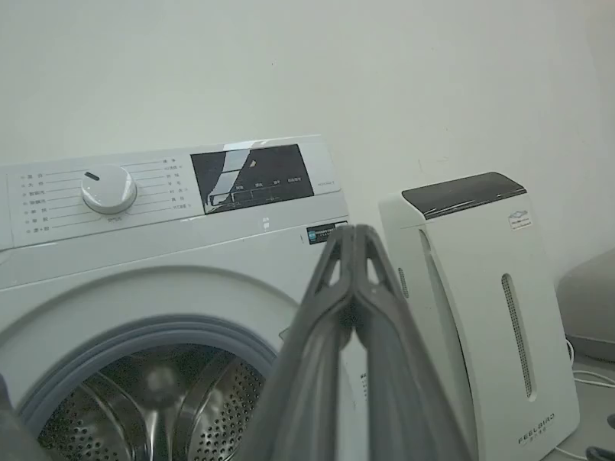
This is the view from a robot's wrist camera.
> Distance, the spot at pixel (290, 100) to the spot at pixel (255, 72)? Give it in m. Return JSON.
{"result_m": 0.118}
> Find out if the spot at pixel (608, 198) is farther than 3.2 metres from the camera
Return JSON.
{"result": false}
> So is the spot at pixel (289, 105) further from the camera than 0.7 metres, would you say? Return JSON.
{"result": true}
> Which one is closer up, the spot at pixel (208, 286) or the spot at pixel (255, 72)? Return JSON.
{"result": "spot at pixel (208, 286)"}
